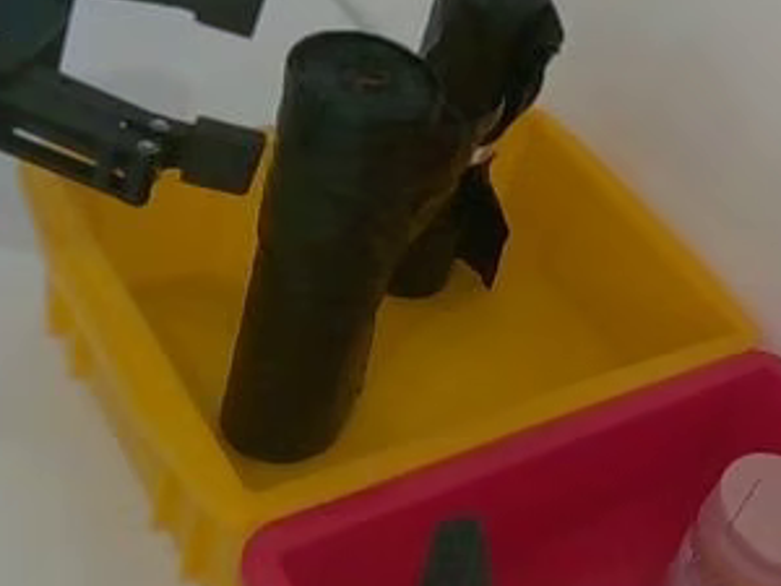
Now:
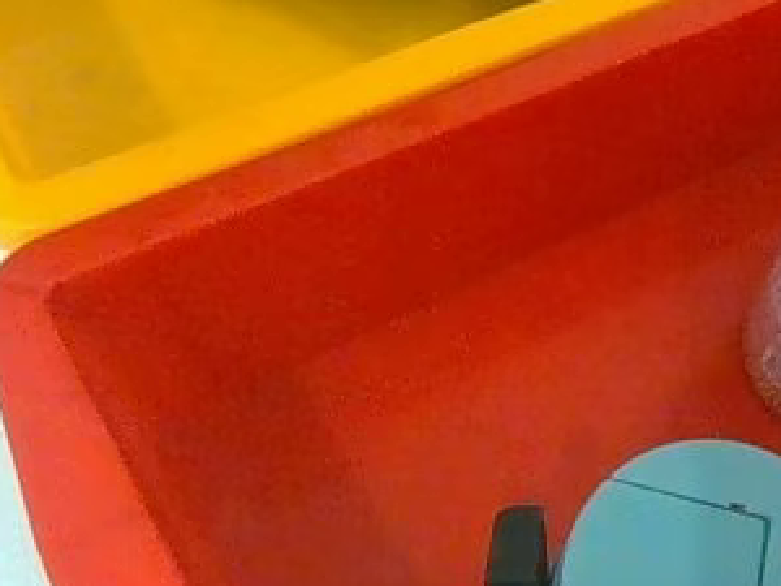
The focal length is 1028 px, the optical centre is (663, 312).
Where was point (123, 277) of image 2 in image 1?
[314, 549]
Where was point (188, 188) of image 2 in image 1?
[353, 498]
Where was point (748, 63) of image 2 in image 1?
[653, 437]
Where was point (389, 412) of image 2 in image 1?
out of view
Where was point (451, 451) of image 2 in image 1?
out of view
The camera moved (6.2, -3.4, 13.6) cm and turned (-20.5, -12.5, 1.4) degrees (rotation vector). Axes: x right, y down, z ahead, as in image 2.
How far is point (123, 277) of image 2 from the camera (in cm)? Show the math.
In image 1: (314, 549)
Lens distortion: small
With the camera's turn undone = (314, 549) rotated by (20.5, 12.5, -1.4) degrees = (557, 178)
Parallax in x = 557 − 123 = 434 px
Pixels from centre = 557 − 663 = -106 px
Depth = (focal length × move right − pixels from centre × move ahead) / parallax = (1028 × 6.2 − (-106) × 13.6) / 434 = (6373.6 − (-1441.6)) / 434 = 7815.2 / 434 = 18.0 cm
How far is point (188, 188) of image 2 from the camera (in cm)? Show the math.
In image 1: (353, 498)
Lens distortion: small
With the camera's turn undone = (353, 498) rotated by (20.5, 12.5, -1.4) degrees = (588, 129)
Parallax in x = 588 − 188 = 400 px
Pixels from centre = 588 − 663 = -75 px
Depth = (focal length × move right − pixels from centre × move ahead) / parallax = (1028 × 6.2 − (-75) × 13.6) / 400 = (6373.6 − (-1020)) / 400 = 7393.6 / 400 = 18.5 cm
